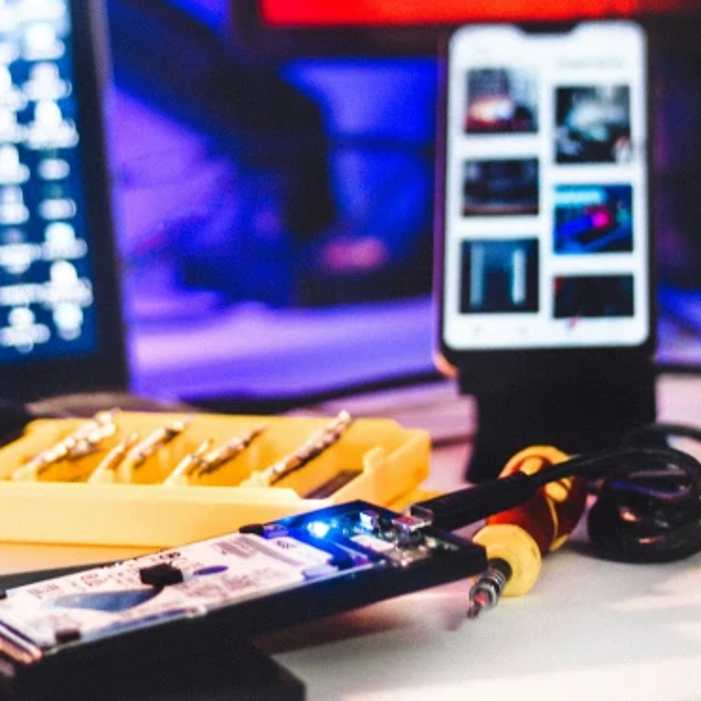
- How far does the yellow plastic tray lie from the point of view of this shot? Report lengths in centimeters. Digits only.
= 78.2
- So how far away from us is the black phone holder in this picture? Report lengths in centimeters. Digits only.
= 92.6
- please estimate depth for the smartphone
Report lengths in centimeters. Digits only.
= 95.4
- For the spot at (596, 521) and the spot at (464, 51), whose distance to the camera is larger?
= spot at (464, 51)
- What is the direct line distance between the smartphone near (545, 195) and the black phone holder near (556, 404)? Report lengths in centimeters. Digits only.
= 9.0
